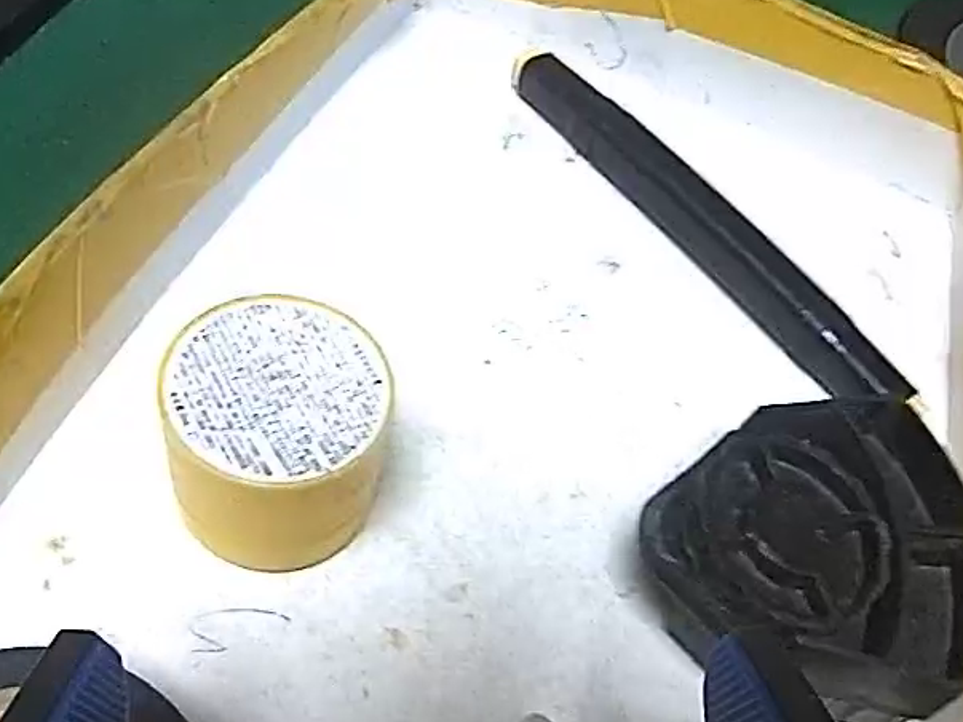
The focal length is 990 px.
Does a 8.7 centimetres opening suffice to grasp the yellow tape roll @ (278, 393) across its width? Yes.
